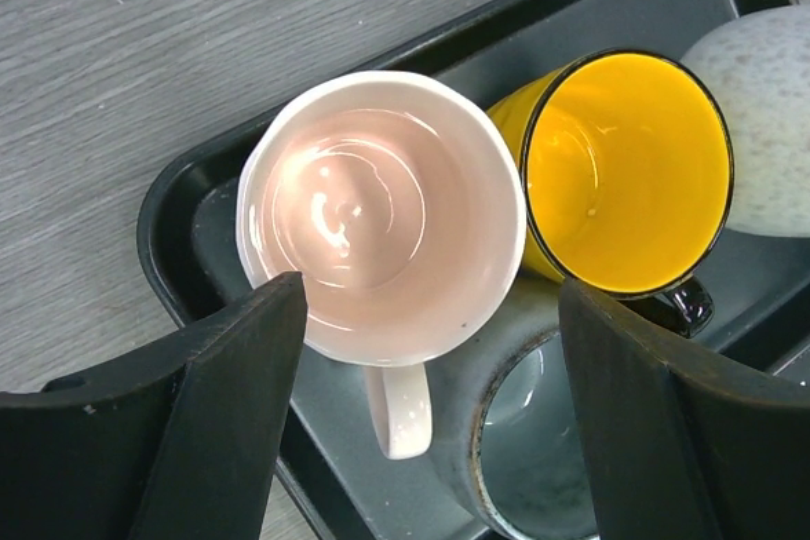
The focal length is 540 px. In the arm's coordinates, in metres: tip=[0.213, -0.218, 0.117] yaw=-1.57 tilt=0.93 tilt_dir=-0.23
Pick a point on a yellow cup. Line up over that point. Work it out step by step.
Yellow cup: at (617, 138)
Where the gripper would land: (367, 264)
Gap right in the image ≈ 0.110 m
Gap up in the image ≈ 0.059 m
Image right, in the arm's axes = (cos(yaw), sin(yaw)) = (cos(-1.57), sin(-1.57)) = (0.001, -1.000)
Image up, in the arm's axes = (-sin(yaw), cos(yaw)) = (1.000, 0.001)
Move = gap right * image right + gap up * image up = 0.110 * (0.001, -1.000) + 0.059 * (1.000, 0.001) = (0.059, -0.110) m
Goal = tip + move = (0.213, -0.218) + (0.059, -0.110) = (0.272, -0.328) m
Length of the move = sqrt(0.059^2 + (-0.110)^2) = 0.125 m
Already lined up (within 0.02 m)? 0.125 >= 0.02, so no
